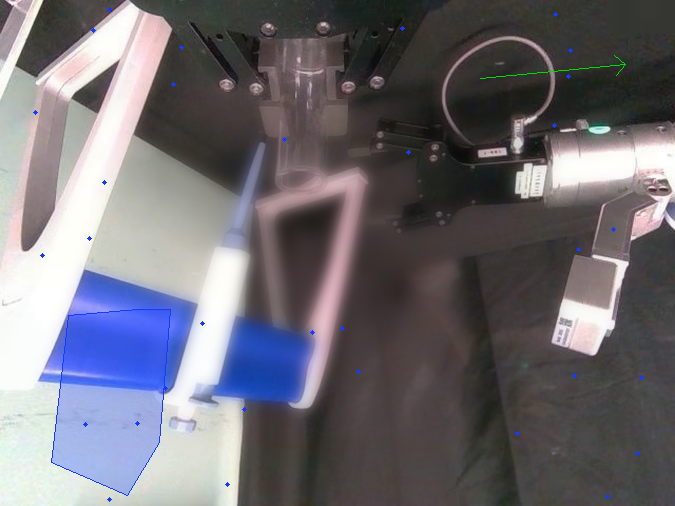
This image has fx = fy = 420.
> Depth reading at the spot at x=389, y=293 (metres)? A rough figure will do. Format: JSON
{"result_m": 0.83}
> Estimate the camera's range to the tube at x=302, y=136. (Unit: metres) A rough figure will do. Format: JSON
{"result_m": 0.14}
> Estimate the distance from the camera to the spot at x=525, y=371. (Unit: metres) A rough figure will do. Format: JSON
{"result_m": 0.64}
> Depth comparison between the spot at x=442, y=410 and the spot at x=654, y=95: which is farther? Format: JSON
{"result": "spot at x=442, y=410"}
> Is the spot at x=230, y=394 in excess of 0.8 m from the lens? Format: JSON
{"result": false}
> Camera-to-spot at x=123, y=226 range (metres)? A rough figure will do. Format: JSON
{"result_m": 0.74}
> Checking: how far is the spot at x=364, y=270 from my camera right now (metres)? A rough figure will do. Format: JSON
{"result_m": 0.84}
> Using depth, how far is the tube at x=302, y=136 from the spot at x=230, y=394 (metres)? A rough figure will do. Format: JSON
{"result_m": 0.29}
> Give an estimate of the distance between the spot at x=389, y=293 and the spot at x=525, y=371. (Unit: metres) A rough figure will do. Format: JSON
{"result_m": 0.29}
